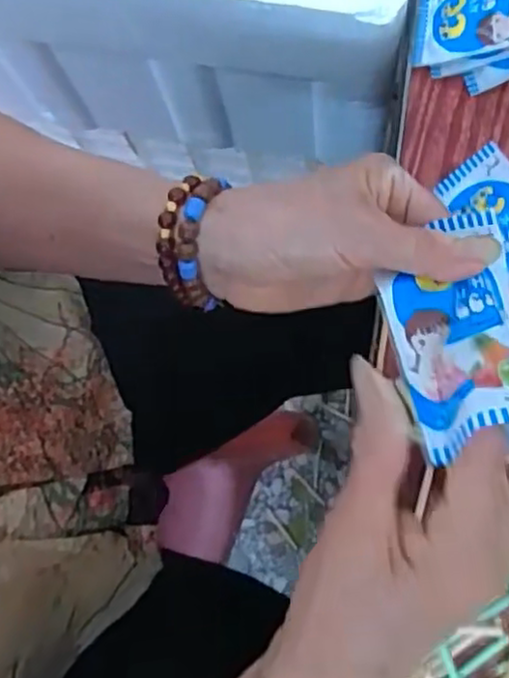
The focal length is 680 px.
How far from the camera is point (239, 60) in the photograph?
0.465 metres

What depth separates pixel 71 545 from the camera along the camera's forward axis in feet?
1.275

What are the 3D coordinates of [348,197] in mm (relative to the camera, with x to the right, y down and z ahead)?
(40, -61, 284)

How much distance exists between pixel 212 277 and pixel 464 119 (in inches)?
7.76

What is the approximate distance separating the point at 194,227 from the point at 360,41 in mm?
220

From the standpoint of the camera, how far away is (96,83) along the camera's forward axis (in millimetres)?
535

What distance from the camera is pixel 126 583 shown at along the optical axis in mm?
427

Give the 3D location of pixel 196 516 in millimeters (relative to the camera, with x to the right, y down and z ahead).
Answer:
(-40, 131, 578)

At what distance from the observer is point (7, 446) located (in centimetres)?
37.9

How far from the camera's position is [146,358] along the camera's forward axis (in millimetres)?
542

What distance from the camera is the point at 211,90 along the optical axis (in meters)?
0.506

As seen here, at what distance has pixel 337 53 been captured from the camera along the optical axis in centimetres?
43.5

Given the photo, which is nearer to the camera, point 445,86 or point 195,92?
point 445,86

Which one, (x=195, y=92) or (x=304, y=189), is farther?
(x=195, y=92)

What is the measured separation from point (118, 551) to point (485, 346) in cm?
25.1

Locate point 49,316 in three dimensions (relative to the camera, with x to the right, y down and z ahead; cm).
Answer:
(-12.6, -1.9, 45.7)

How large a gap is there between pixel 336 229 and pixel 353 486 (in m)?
0.099

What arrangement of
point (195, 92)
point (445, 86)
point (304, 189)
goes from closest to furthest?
point (304, 189)
point (445, 86)
point (195, 92)

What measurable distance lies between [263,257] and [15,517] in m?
0.184

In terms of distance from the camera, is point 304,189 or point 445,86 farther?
point 445,86

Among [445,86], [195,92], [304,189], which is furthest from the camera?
[195,92]

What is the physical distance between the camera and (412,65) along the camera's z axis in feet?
1.296

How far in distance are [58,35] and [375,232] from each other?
336 millimetres
